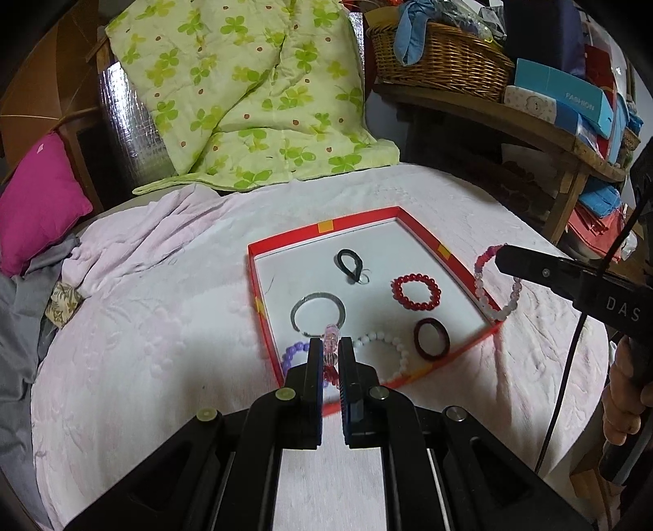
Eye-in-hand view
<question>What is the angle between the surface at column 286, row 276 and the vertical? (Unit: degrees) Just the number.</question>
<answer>89</answer>
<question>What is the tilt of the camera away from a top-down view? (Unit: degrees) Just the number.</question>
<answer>48</answer>
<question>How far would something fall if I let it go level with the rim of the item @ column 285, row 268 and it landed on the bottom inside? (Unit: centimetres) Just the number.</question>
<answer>2.1</answer>
